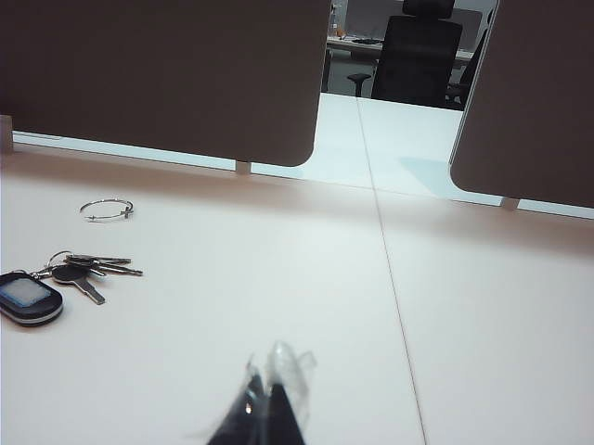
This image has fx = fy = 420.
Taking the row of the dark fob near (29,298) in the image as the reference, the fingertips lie below it.
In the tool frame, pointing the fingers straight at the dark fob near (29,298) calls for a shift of 21 centimetres left and 13 centimetres down.
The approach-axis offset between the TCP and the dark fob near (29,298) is 20 centimetres.
